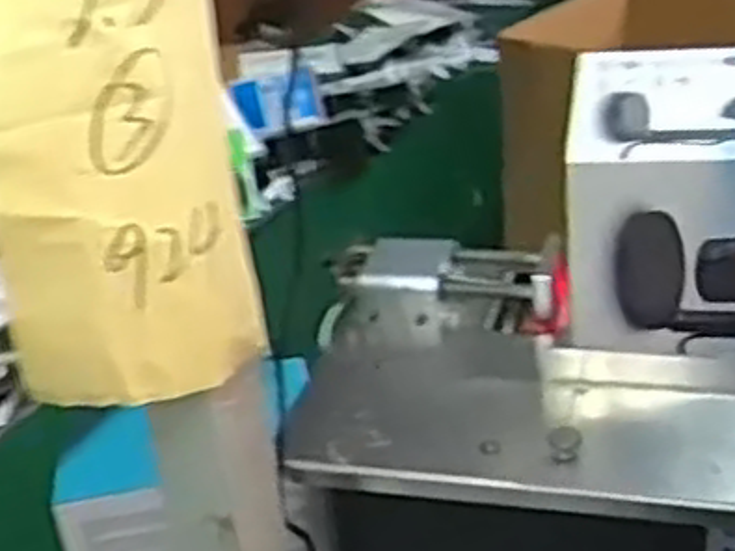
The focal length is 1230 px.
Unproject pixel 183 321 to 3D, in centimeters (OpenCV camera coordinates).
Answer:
(-7.3, 1.8, 49.3)

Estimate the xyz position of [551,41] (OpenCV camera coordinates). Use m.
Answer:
(0.184, -0.233, 1.230)

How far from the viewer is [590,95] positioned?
2.096 ft

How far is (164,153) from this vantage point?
18.24 inches

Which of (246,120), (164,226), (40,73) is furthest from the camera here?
(246,120)

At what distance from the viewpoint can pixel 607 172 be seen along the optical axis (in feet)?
1.864

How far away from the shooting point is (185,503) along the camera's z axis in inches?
21.61

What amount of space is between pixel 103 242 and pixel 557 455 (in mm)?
231

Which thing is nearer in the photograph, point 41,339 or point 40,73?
point 40,73

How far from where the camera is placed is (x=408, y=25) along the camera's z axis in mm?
2144

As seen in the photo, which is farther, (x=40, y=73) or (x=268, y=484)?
(x=268, y=484)

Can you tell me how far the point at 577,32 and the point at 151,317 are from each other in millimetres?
833

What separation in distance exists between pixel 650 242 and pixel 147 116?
25.9 cm

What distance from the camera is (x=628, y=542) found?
0.627 metres

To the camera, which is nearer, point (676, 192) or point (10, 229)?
point (10, 229)

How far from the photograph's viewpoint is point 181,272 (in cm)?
48.3

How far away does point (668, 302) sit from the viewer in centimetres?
60.4

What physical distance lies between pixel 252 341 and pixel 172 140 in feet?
0.346

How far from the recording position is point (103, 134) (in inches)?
17.40

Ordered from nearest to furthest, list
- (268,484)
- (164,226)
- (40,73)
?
(40,73), (164,226), (268,484)

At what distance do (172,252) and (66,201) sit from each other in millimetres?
49

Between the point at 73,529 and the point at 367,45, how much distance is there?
1.527m

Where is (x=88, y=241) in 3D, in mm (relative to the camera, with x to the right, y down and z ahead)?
(-102, -12, 455)
